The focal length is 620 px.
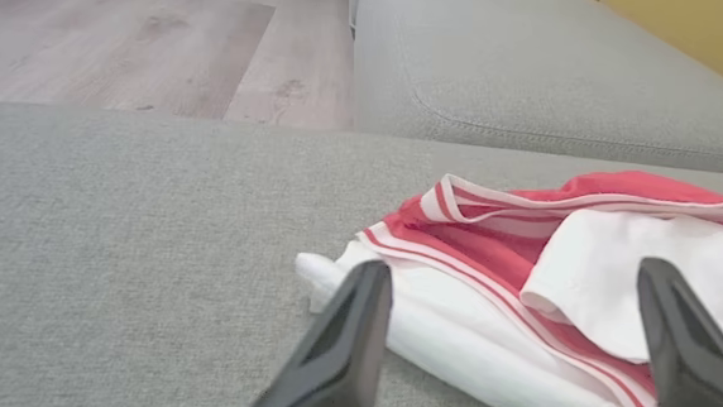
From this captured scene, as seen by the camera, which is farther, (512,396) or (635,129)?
(635,129)

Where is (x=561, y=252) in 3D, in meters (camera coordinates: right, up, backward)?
(0.080, -0.019, -0.240)

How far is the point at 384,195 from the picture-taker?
342 millimetres

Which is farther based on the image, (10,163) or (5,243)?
(10,163)

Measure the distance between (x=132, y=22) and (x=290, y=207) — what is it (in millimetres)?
1792

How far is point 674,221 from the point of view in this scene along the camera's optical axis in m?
0.255

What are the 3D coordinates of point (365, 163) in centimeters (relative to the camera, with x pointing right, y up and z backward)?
(0.4, 2.4, -38.7)

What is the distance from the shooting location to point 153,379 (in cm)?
21.7

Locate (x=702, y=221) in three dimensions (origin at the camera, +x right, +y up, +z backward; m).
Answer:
(0.152, -0.008, -0.254)

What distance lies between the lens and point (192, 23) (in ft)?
6.593

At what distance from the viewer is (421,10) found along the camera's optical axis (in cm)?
94.5

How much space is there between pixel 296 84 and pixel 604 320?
149.4 centimetres

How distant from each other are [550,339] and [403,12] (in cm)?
82.3

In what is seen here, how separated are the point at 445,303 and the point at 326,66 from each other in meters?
1.648

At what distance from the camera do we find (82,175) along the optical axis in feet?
1.129

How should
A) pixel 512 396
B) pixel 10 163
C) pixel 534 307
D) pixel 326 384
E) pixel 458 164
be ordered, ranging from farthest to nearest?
pixel 458 164, pixel 10 163, pixel 534 307, pixel 512 396, pixel 326 384

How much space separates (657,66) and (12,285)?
2.601ft

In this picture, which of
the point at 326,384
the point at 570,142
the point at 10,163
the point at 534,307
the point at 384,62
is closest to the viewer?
the point at 326,384

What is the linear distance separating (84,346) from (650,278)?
19.9cm

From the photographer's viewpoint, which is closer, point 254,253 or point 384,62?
point 254,253

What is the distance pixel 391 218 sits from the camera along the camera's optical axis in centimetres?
28.8

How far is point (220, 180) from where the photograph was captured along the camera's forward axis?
13.69 inches

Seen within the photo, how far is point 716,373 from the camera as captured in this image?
2.69 inches
